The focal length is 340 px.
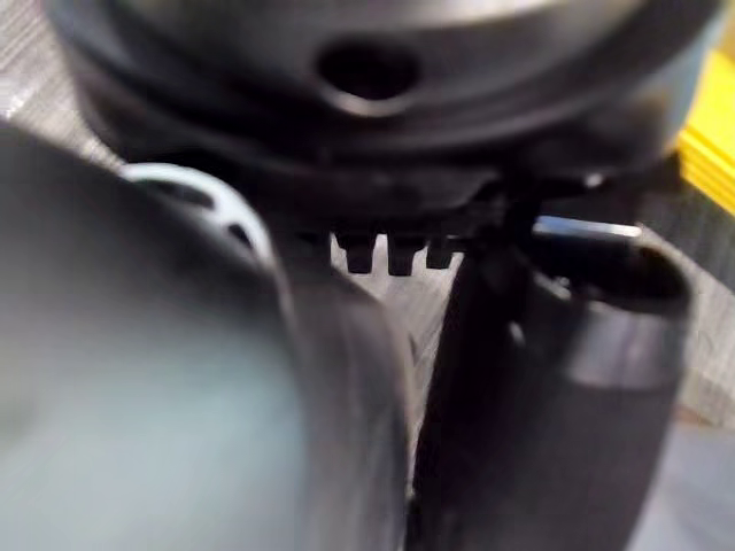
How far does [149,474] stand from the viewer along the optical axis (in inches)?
1.68

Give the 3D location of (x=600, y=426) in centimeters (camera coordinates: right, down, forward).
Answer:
(3.0, 1.8, 4.7)

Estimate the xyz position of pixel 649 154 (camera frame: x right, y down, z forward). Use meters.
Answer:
(0.038, -0.020, 0.048)

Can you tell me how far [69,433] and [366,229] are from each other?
5.1cm

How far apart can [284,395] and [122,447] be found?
22 millimetres

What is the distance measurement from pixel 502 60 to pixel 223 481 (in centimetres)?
6.6

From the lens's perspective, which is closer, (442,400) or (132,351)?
(132,351)

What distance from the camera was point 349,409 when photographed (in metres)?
0.071

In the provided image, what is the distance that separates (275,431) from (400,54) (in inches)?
2.23

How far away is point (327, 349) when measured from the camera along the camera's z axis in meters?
0.066

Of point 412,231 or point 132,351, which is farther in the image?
point 412,231

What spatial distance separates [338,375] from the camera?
67 millimetres

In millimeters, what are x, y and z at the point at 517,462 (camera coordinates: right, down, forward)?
(21, 26, 53)

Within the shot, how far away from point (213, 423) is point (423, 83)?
0.176ft

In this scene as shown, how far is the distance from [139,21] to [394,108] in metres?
0.032

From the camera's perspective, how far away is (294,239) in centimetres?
7.1

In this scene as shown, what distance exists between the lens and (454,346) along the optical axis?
6.0 centimetres

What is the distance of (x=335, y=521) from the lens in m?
0.064

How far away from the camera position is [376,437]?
3.11 inches

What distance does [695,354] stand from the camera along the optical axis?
0.684 m

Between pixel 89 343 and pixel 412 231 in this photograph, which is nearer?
pixel 89 343
